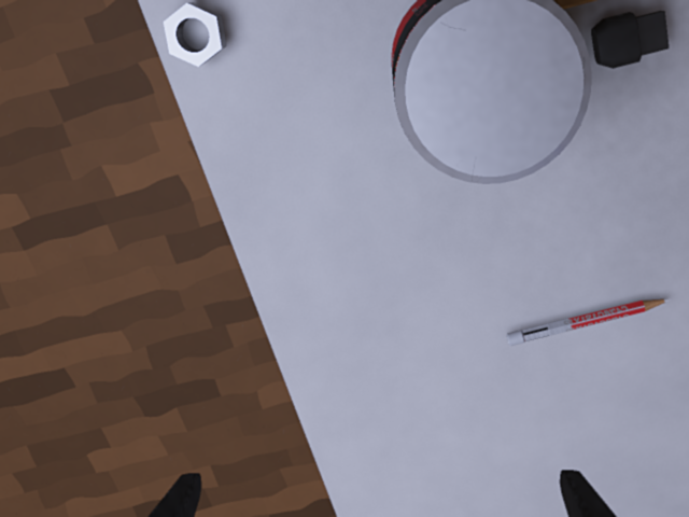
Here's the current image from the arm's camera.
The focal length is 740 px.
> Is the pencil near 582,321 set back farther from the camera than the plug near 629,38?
Yes
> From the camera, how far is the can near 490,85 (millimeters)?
268
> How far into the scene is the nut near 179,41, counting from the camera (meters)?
0.366
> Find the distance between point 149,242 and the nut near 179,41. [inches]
37.6
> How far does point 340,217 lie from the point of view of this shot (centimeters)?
40.5
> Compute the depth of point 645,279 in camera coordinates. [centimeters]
41.0
